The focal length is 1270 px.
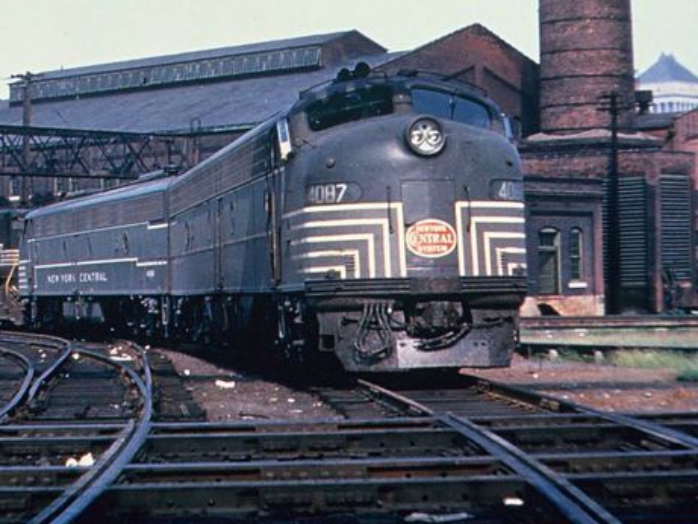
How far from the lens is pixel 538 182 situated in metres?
47.4

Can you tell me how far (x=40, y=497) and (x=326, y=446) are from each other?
257 centimetres

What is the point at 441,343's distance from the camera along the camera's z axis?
1355 cm

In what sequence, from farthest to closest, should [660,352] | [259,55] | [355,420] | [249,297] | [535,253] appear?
[259,55] > [535,253] > [660,352] > [249,297] > [355,420]

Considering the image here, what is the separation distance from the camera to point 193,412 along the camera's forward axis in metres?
11.9

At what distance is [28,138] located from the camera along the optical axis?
45.4 meters

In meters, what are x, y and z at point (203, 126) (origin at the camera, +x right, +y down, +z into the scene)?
(-6.92, -6.45, 60.02)

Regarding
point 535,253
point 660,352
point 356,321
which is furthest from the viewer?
point 535,253

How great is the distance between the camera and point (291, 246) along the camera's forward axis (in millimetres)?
13995

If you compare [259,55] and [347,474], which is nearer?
[347,474]

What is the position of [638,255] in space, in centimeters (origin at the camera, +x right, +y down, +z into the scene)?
(1142, -28, 5086)

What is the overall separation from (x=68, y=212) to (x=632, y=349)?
547 inches

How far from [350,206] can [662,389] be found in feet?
14.9

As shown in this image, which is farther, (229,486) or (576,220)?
(576,220)

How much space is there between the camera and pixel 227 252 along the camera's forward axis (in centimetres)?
1776

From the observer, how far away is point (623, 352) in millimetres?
20674

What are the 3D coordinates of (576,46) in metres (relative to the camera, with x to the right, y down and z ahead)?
(9.14, -8.70, 51.40)

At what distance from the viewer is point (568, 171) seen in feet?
168

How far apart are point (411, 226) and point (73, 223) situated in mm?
16816

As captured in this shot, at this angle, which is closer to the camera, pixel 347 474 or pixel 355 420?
pixel 347 474

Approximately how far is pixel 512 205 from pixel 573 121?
38976 mm

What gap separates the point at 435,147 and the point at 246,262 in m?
3.87

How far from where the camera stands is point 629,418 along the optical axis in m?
10.3
